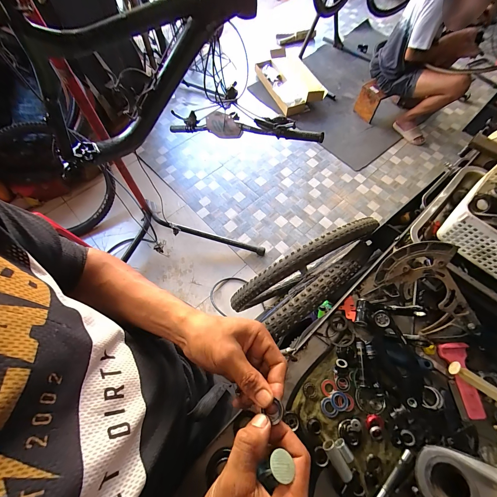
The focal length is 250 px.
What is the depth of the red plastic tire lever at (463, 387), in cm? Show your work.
Opposite edges: (451, 342), (471, 419)
Actual size: about 14.2 cm
Size in the image = sqrt((471 - 451)^2 + (419 - 342)^2) = 80 px
Depth = focal length * actual size / size in the image = 250 * 14.2 / 80 = 44.4 cm
